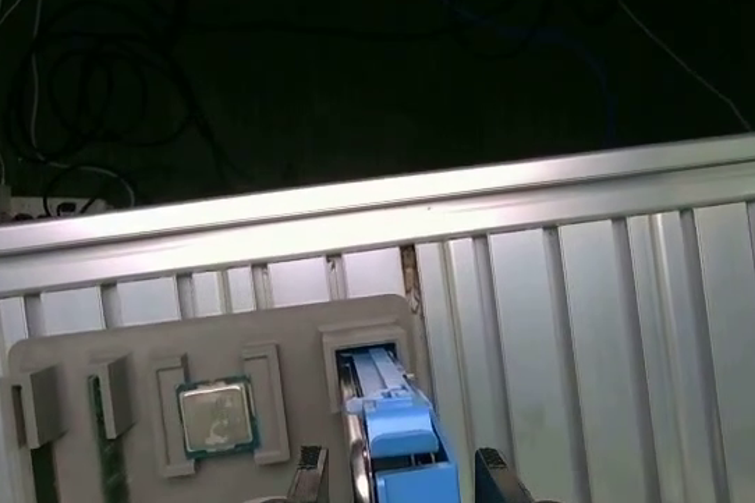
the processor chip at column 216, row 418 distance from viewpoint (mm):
271
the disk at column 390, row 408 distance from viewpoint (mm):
158
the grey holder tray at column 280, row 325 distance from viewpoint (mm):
286
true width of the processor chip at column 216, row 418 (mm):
37
